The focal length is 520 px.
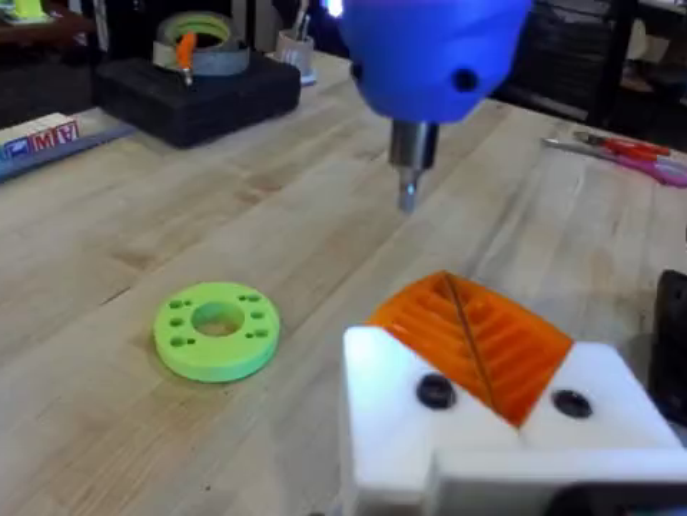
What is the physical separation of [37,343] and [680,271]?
592 millimetres

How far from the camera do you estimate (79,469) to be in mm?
292

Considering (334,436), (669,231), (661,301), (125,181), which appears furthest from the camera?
(669,231)

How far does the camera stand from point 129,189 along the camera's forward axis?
0.542 metres

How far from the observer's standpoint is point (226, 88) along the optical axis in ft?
2.142

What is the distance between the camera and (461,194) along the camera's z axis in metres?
0.627

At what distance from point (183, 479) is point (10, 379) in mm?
141

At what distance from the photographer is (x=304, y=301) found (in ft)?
1.423

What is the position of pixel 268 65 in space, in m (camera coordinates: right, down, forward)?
(-0.107, -0.272, 0.735)

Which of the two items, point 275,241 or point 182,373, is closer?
point 182,373

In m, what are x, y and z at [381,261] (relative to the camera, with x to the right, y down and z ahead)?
(0.036, 0.003, 0.496)

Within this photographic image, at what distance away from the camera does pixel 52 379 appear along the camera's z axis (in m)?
0.338

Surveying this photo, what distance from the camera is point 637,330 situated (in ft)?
1.517

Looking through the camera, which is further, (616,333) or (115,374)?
(616,333)

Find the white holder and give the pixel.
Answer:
(497, 432)

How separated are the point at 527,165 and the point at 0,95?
2935 millimetres

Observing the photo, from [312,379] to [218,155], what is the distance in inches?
14.25

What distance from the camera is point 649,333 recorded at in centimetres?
46.1
